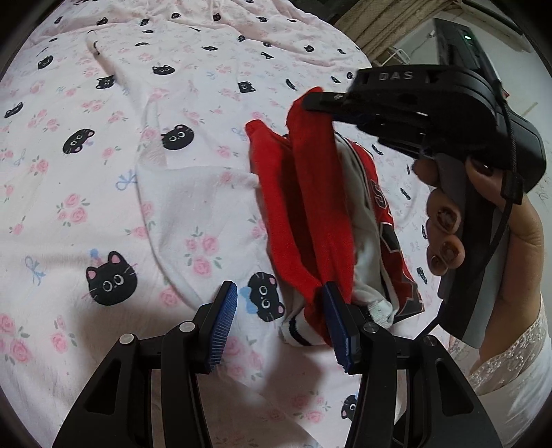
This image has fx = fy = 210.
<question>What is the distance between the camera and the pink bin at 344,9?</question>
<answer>not in the image</answer>
<question>Quick one: depth of the pink cat-print bedspread at 137,172?</question>
<answer>about 11.5 centimeters</answer>
